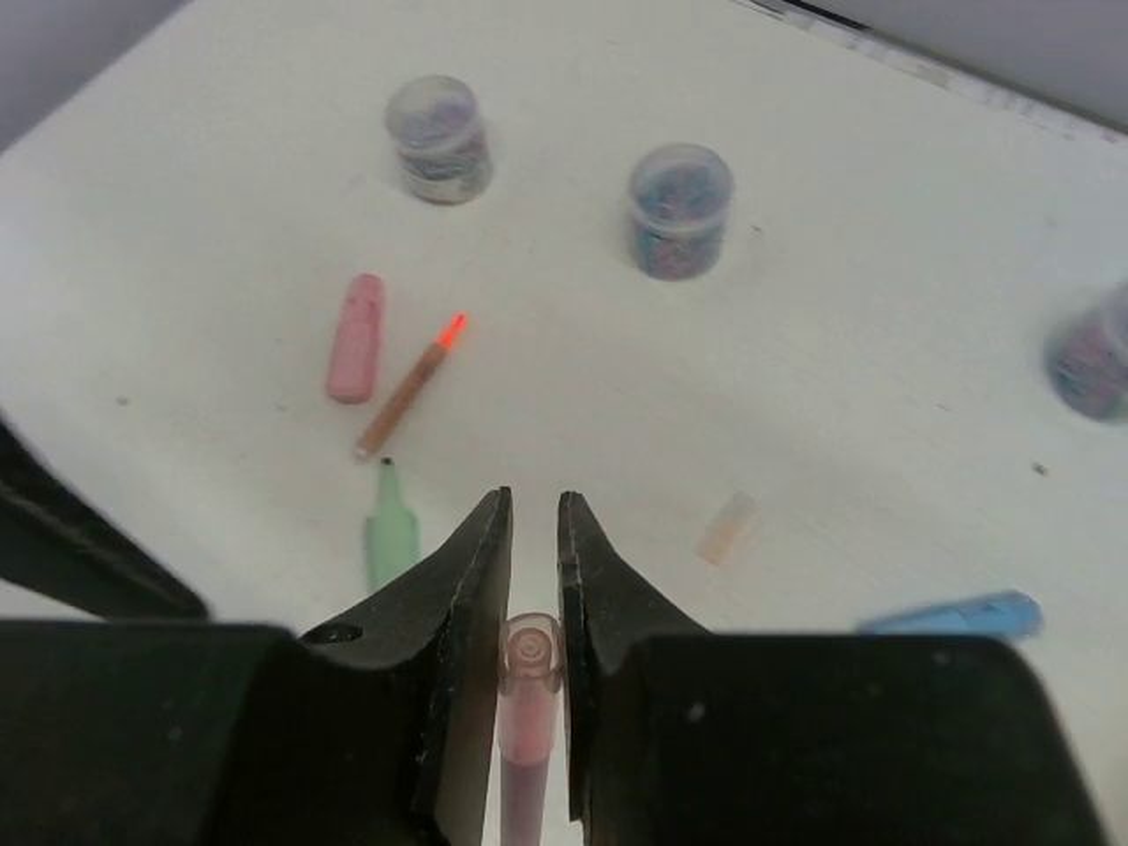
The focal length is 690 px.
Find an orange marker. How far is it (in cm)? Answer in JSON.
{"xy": [381, 427], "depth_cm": 39.7}
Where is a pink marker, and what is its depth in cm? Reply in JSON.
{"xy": [349, 383], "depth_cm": 40.3}
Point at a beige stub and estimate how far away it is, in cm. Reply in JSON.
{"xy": [727, 533], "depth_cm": 36.1}
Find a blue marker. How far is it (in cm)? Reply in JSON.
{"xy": [996, 615], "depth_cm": 32.3}
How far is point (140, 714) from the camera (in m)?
0.032
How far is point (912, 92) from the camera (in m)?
0.459
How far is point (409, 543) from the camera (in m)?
0.364
